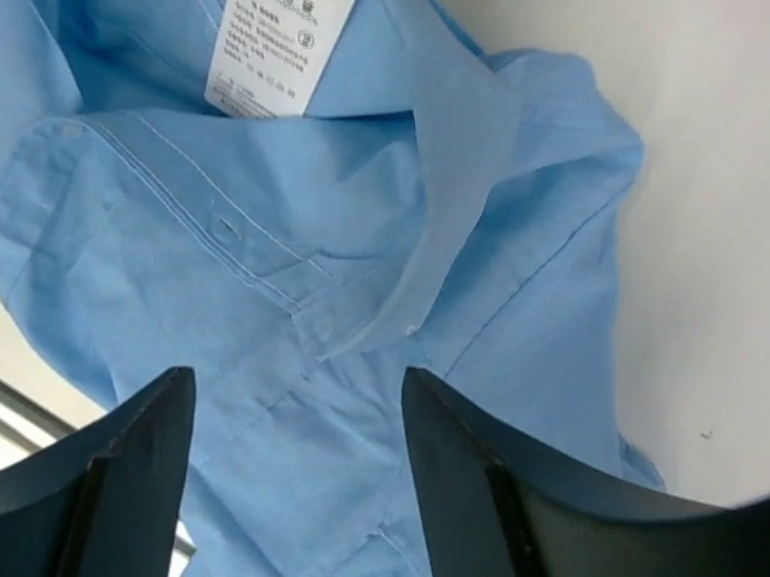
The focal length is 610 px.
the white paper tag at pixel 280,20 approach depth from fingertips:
16.3 centimetres
